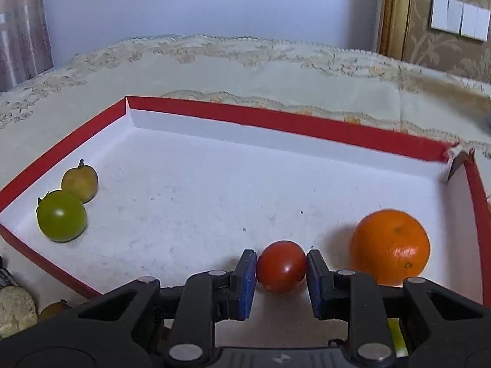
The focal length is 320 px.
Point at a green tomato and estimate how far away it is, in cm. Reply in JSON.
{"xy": [61, 215], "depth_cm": 16.9}
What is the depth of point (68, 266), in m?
0.167
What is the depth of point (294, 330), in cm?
14.8
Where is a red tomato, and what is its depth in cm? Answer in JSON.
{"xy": [281, 266], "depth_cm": 13.6}
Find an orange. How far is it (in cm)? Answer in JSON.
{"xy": [390, 247], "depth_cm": 15.5}
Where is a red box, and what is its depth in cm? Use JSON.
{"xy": [280, 120], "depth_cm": 26.5}
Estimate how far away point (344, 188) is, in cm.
23.7
